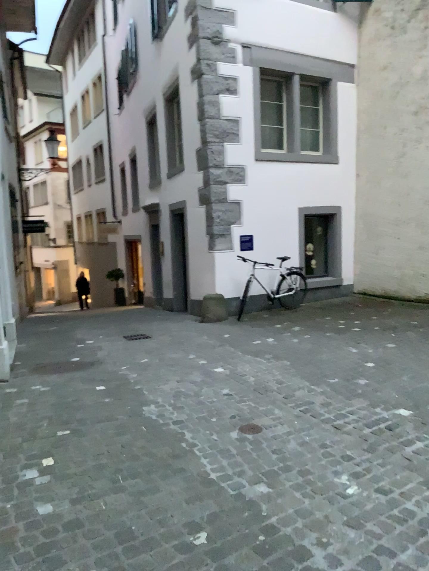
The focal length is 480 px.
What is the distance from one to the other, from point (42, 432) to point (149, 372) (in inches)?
66.7

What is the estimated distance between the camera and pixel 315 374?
181 inches

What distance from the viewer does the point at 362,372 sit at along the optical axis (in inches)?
179

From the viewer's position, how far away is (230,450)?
3041mm

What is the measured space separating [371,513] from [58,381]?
11.0ft

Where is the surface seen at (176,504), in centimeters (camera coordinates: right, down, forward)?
(-19, 114, 242)

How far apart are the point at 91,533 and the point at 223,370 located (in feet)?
9.35

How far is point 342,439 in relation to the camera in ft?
10.3

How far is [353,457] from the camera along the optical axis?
289 cm

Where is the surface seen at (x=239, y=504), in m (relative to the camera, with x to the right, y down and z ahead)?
(0.13, 1.14, 2.41)

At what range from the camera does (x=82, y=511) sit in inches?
93.6

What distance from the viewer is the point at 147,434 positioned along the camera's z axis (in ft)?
10.9

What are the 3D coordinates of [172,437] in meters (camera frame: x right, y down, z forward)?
(-0.29, 1.09, 3.27)

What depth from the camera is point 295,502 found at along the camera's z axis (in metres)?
2.42

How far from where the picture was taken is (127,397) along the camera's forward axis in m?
4.18
